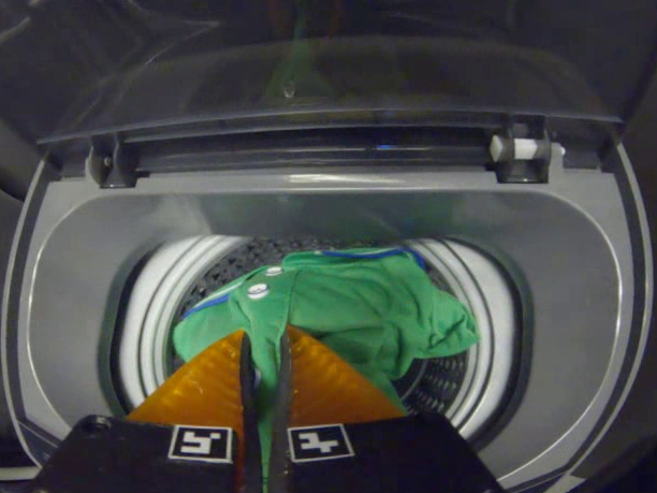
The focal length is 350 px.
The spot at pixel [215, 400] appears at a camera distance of 9 cm.
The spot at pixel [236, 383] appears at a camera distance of 11 cm.
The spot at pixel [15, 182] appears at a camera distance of 61 cm.
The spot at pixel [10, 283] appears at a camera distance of 18 cm.
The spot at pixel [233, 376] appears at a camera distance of 11 cm.
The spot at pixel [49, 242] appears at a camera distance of 20 cm.
